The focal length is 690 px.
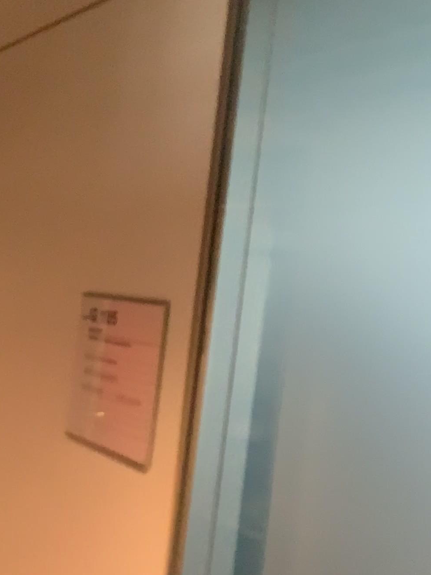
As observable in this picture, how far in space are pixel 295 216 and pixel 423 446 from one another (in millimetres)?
324

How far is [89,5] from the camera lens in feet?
3.67

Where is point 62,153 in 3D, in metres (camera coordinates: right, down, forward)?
(-0.25, -0.21, 1.14)

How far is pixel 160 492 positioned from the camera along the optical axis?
0.84 metres

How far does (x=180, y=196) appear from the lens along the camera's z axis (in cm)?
87

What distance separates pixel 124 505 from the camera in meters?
0.90

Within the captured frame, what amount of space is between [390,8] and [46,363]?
71 centimetres

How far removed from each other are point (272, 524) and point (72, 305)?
449mm

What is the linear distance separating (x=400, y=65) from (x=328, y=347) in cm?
32

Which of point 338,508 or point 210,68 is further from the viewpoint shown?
point 210,68

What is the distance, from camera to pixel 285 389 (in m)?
0.85

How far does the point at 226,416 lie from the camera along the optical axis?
2.76 ft

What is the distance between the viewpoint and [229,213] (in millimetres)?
824

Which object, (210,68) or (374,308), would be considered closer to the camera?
(374,308)

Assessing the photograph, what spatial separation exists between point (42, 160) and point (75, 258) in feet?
0.73

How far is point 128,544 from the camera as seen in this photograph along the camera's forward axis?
884mm

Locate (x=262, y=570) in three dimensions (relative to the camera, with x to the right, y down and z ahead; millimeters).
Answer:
(58, 350, 841)

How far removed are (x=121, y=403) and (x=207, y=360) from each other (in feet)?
0.55

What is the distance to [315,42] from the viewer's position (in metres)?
0.87

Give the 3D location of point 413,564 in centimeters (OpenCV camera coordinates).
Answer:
(20, 28, 68)
